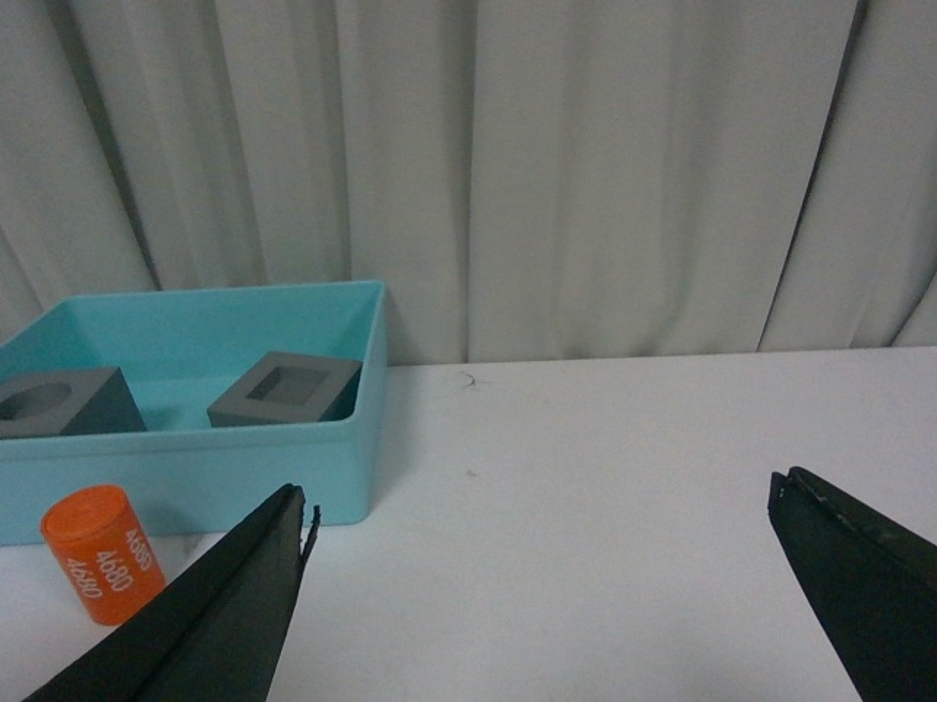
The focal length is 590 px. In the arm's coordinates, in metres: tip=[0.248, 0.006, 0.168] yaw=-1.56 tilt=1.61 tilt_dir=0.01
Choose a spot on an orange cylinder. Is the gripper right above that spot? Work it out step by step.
Orange cylinder: at (103, 556)
Going straight down, the gripper lands: below the picture
Error right in the picture: about -0.229 m
Error up in the picture: about 0.166 m
Picture right, in the arm's axes = (cos(yaw), sin(yaw)) = (cos(-1.56), sin(-1.56)) = (0.011, -1.000)
Picture up, in the arm's axes = (-sin(yaw), cos(yaw)) = (1.000, 0.011)
Move = error right * picture right + error up * picture up = -0.229 * (0.011, -1.000) + 0.166 * (1.000, 0.011) = (0.163, 0.231) m
Target = tip + move = (0.248, 0.006) + (0.163, 0.231) = (0.411, 0.237) m
Distance to move = sqrt(0.163^2 + 0.231^2) = 0.283 m
Lined up (within 0.02 m)? 0.283 >= 0.02, so no
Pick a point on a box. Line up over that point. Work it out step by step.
Box: at (344, 440)
Going straight down, the gripper lands: below the picture
Error right in the picture: about -0.097 m
Error up in the picture: about 0.238 m
Picture right, in the arm's axes = (cos(yaw), sin(yaw)) = (cos(-1.56), sin(-1.56)) = (0.011, -1.000)
Picture up, in the arm's axes = (-sin(yaw), cos(yaw)) = (1.000, 0.011)
Move = error right * picture right + error up * picture up = -0.097 * (0.011, -1.000) + 0.238 * (1.000, 0.011) = (0.237, 0.100) m
Target = tip + move = (0.248, 0.006) + (0.237, 0.100) = (0.485, 0.106) m
Distance to move = sqrt(0.237^2 + 0.100^2) = 0.257 m
Lined up before the move (within 0.02 m)? 0.257 >= 0.02, so no
